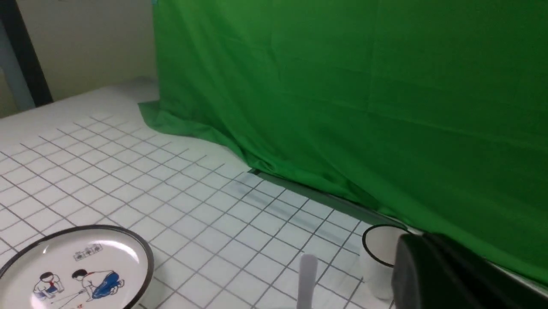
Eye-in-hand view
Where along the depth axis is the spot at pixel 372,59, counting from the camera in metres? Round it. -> Estimated at 0.58 metres.
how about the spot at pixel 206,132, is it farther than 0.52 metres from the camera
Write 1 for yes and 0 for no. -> 1
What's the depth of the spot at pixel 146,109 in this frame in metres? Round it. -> I'd say 0.95 metres.
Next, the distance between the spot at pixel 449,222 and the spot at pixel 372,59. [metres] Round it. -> It's about 0.29 metres.
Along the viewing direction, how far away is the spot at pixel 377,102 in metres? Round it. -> Roughly 0.61 metres from the viewpoint.
